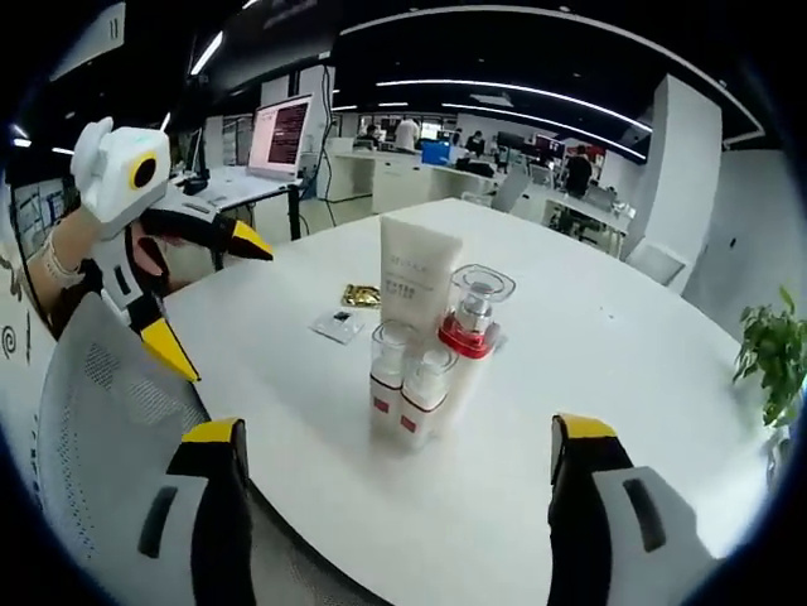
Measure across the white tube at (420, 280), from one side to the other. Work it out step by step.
True span ≈ 5.1 cm
Opposite edges: (380, 270), (448, 287)
Apparent span = sqrt((448 - 380)^2 + (287 - 270)^2) = 70 px
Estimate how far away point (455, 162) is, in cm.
245.7
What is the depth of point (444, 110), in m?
4.447
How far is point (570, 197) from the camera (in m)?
2.472
